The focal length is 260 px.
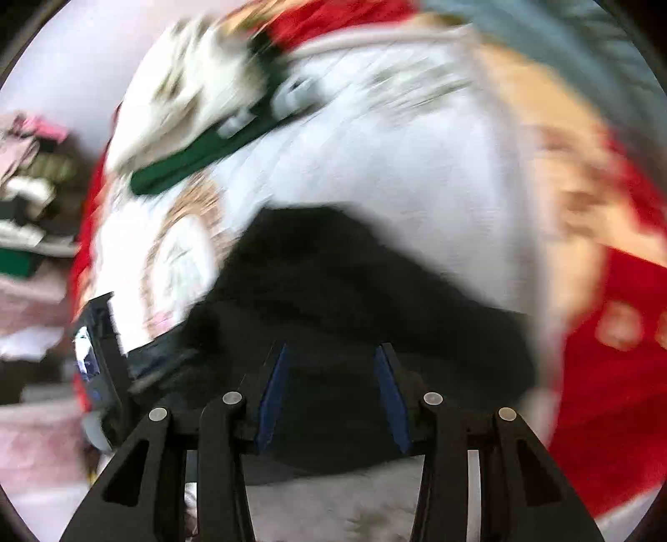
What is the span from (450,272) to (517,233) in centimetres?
8.0

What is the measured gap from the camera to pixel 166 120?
257 mm

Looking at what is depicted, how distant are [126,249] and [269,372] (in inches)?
19.45

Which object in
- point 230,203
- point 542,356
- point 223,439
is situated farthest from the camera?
point 230,203

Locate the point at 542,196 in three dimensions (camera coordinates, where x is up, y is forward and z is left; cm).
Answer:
(8.8, 18.4, -21.2)

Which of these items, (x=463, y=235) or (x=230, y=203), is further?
(x=230, y=203)

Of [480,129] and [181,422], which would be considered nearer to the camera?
[181,422]

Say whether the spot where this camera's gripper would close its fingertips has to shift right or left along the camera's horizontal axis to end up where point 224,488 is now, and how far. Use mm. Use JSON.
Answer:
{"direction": "left", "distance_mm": 27}

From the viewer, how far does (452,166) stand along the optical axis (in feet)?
0.71

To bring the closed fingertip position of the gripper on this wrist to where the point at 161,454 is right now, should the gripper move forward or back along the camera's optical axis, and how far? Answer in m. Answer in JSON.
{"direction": "back", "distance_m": 0.079}

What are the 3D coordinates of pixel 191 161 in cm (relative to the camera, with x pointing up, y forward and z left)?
(19.1, 32.3, 22.0)

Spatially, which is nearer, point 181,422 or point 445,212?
point 181,422

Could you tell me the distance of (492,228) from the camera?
0.20 metres

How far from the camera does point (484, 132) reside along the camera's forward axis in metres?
0.21

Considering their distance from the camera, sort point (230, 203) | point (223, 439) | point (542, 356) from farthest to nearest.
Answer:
point (230, 203) > point (542, 356) > point (223, 439)

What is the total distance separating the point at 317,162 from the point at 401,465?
327 mm

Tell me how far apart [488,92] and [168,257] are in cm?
49.7

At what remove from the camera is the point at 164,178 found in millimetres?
345

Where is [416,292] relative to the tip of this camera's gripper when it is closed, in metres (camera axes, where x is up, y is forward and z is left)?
(0.030, 0.069, -0.066)

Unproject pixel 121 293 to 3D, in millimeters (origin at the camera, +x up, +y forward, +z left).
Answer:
(-18, 377, 412)

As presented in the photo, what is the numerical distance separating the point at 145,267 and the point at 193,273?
0.466ft

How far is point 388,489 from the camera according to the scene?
194 millimetres

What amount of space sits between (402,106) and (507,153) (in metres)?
0.13

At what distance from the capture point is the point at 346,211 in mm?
246

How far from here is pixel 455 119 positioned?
0.715ft

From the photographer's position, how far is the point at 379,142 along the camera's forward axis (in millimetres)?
244

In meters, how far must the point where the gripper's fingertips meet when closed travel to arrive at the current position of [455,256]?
0.15
